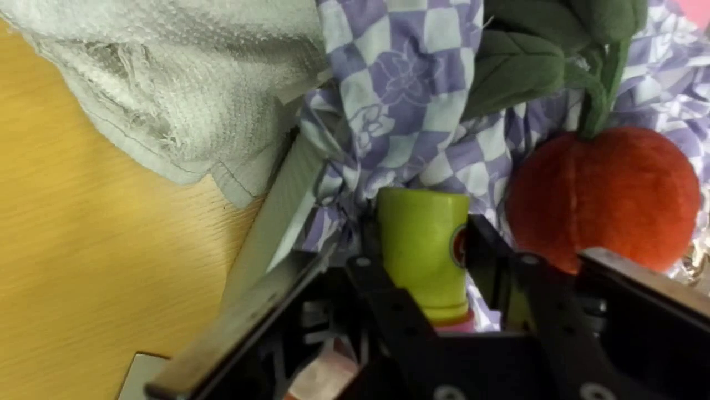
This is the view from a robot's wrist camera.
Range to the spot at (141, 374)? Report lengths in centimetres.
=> 32.5cm
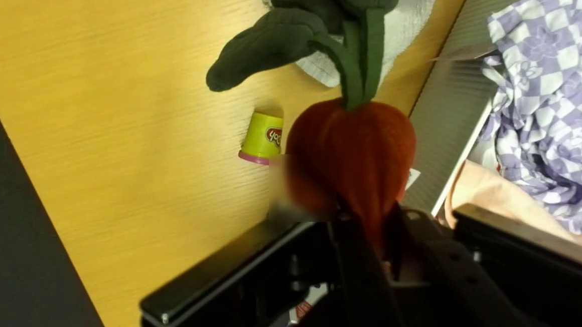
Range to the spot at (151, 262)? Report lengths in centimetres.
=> 49.3cm
